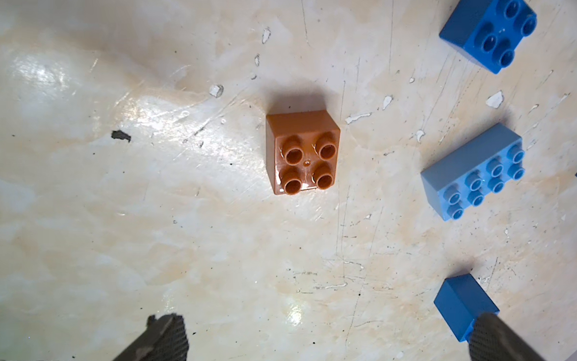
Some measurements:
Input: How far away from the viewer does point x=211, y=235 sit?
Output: 19.1 cm.
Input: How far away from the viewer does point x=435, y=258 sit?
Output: 27.3 cm.
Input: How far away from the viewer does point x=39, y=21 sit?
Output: 11.7 cm.
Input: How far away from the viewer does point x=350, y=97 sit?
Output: 16.4 cm.
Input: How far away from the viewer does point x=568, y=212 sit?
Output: 30.0 cm.
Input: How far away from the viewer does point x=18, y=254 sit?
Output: 16.7 cm.
